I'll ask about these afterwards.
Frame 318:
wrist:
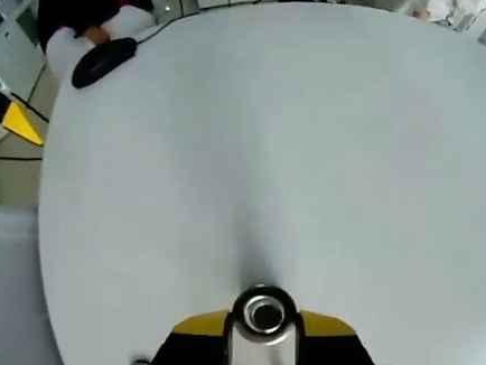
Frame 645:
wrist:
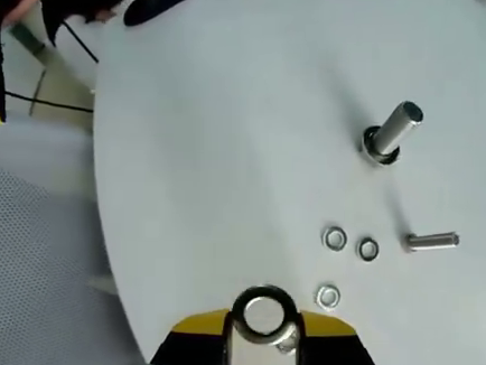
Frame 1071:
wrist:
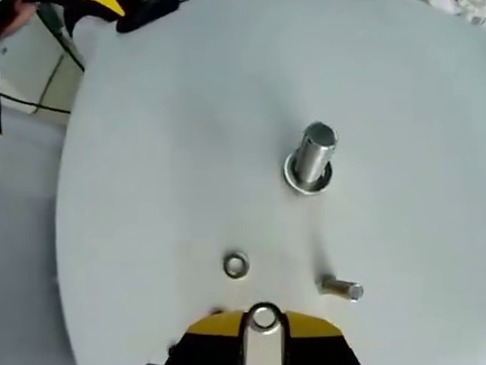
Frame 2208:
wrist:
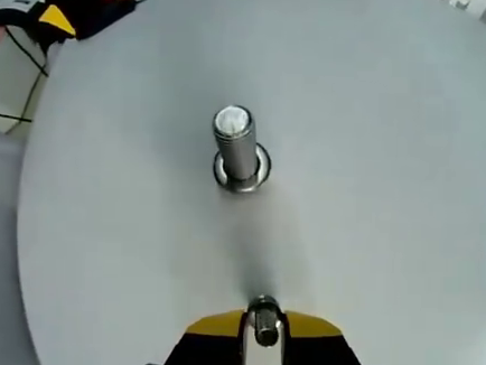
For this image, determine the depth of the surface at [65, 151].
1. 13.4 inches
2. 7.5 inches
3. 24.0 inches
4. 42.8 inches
2. 7.5 inches

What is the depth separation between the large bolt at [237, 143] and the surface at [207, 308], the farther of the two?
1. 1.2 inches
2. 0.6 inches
1. 1.2 inches

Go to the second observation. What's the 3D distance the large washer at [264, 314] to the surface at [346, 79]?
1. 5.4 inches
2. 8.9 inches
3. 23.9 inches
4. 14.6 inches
2. 8.9 inches

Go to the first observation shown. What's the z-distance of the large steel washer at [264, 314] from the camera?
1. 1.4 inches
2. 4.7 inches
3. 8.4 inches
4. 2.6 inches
2. 4.7 inches

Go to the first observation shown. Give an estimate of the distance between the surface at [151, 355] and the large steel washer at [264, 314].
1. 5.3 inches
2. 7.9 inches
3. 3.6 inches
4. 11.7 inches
1. 5.3 inches

